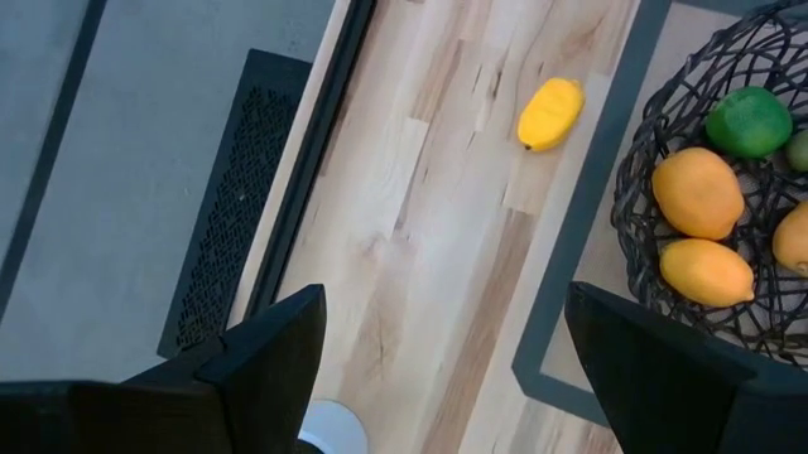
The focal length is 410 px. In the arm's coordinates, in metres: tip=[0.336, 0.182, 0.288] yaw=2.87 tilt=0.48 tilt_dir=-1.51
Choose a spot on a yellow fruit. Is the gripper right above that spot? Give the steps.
Yellow fruit: pixel (695, 180)
Going straight down, the gripper lands at: (470, 282)
Gap right in the image ≈ 0.177 m
Gap up in the image ≈ 0.079 m
Image right, in the arm's axes = (cos(yaw), sin(yaw)) = (cos(2.87), sin(2.87)) = (-0.963, 0.268)
Image up, in the arm's axes = (-sin(yaw), cos(yaw)) = (-0.268, -0.963)
Move = gap right × image right + gap up × image up = 0.177 × (-0.963, 0.268) + 0.079 × (-0.268, -0.963) = (-0.192, -0.029) m
New position = tip + move = (0.336, 0.182) + (-0.192, -0.029) = (0.144, 0.153) m
Length of the move = √((-0.192)² + (-0.029)²) = 0.194 m
Lined up (within 0.02 m)? 0.194 ≥ 0.02, so no
